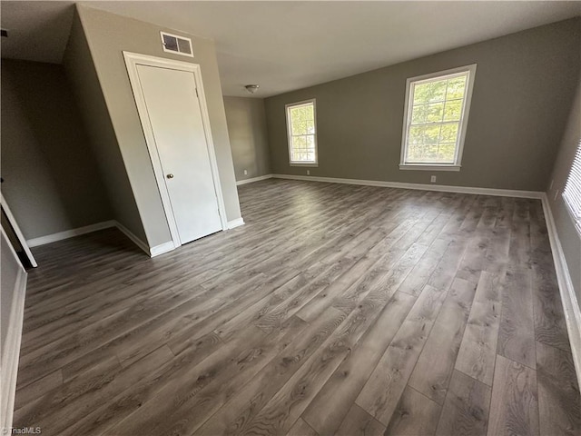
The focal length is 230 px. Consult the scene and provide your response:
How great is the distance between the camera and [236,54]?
3535mm

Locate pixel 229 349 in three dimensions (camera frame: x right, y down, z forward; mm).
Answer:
(-400, 857, 1481)

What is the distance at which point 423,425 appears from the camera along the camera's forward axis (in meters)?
1.02

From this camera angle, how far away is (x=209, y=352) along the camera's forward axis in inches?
57.7

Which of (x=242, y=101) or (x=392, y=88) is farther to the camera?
(x=242, y=101)

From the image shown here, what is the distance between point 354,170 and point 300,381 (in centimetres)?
538

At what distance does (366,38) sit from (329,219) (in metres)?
2.70

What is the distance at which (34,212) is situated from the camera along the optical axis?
3469 millimetres

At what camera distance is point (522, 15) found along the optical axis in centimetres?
293

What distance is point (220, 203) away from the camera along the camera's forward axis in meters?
3.44

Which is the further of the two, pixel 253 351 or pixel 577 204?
pixel 577 204

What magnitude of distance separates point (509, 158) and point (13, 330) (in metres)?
6.44

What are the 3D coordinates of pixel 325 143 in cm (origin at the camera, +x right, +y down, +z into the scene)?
(97, -206, 633)

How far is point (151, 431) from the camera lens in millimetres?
1066

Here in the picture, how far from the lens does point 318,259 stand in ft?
8.18

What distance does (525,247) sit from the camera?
2.37m

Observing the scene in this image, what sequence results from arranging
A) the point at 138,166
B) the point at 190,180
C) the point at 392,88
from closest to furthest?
the point at 138,166
the point at 190,180
the point at 392,88

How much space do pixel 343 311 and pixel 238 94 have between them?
6577mm

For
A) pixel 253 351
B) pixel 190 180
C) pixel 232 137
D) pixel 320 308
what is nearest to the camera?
pixel 253 351

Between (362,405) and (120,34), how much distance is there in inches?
145

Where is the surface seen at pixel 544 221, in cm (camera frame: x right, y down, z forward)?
(329, 4, 294)

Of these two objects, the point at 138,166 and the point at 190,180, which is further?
the point at 190,180

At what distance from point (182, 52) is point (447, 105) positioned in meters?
4.54
